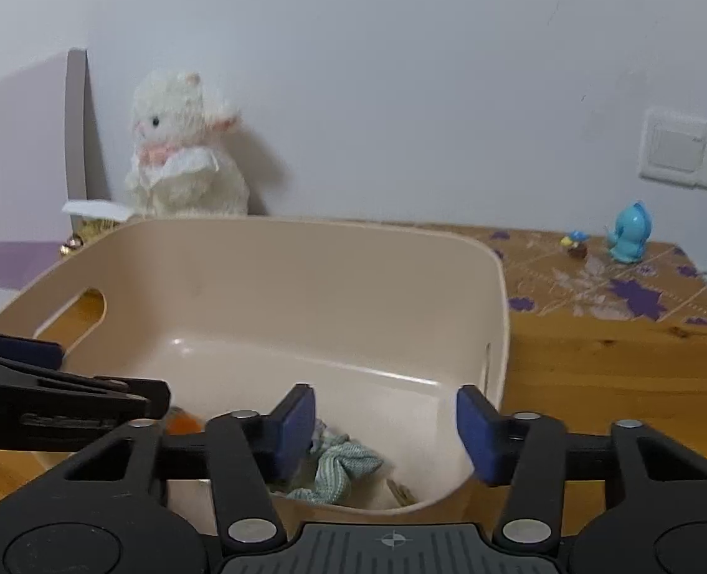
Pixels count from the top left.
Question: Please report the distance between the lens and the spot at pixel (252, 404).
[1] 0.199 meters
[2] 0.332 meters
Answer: [2]

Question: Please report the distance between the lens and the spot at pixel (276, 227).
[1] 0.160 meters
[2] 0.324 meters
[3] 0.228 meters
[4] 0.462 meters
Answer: [2]

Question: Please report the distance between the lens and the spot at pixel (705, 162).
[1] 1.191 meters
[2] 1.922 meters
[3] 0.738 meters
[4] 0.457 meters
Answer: [4]

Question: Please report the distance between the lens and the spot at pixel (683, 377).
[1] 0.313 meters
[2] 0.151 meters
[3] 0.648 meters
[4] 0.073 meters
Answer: [1]

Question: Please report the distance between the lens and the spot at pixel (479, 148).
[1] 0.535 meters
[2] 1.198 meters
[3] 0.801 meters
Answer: [1]

